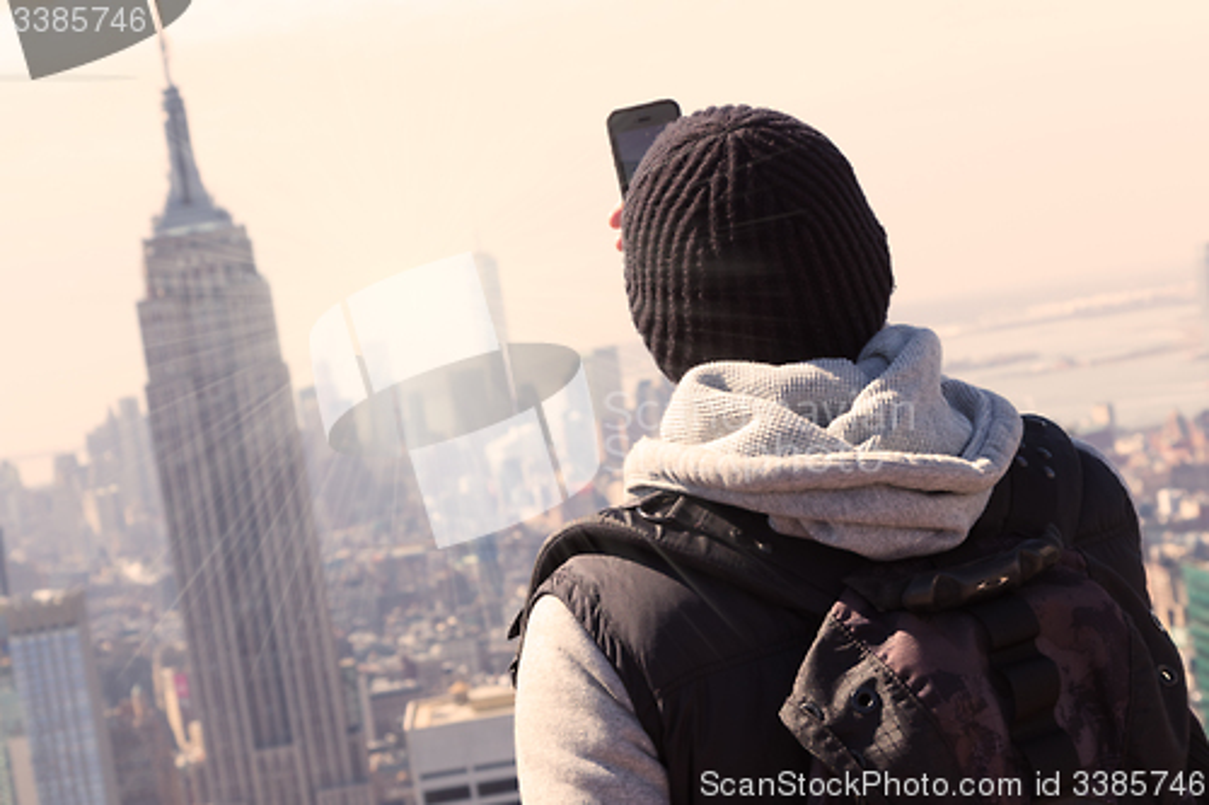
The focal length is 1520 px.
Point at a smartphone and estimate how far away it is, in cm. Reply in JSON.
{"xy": [637, 134], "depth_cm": 150.3}
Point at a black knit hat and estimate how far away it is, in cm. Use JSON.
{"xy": [750, 245], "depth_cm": 110.6}
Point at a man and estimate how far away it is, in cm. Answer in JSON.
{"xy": [779, 465], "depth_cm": 102.4}
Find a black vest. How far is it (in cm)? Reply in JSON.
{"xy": [765, 617], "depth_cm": 105.1}
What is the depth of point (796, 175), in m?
1.108
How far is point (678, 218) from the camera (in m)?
1.112
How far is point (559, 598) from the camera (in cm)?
105.2
